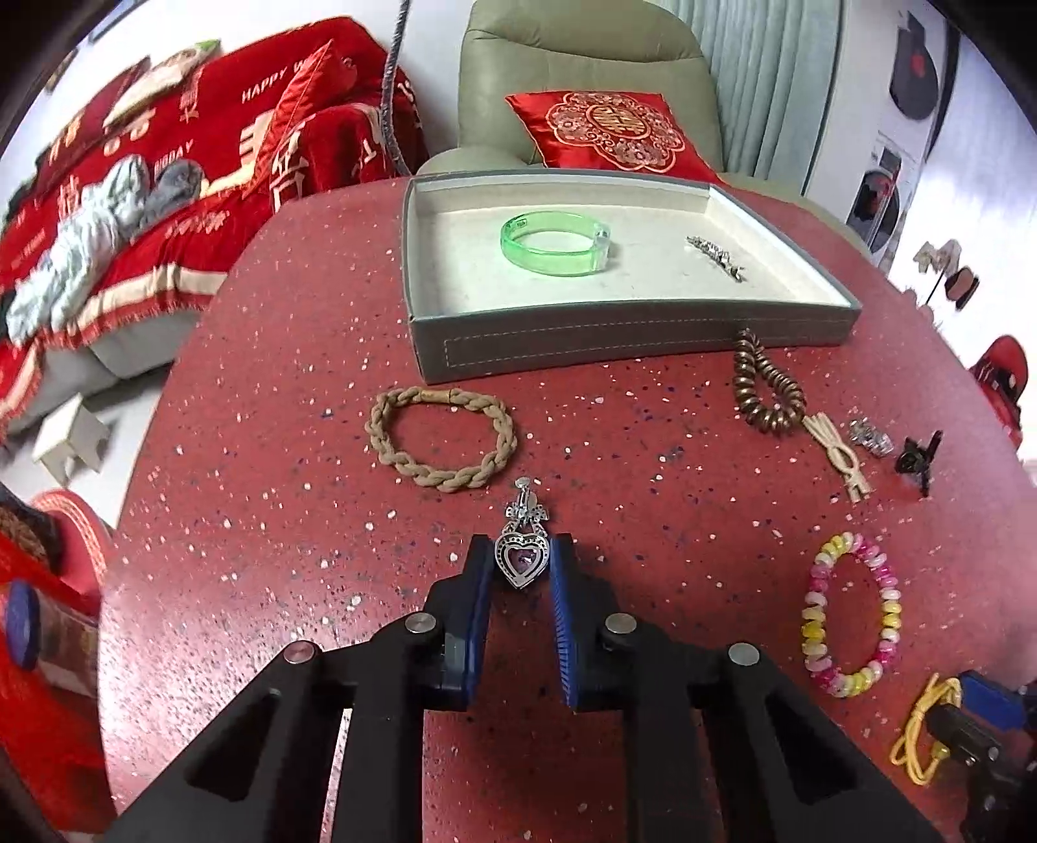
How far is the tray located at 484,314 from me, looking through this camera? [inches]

5.9 inches.

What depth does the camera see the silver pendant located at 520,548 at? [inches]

5.0 inches.

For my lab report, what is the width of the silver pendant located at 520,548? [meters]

0.015 meters.

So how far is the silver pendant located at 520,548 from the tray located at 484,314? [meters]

0.088 meters.

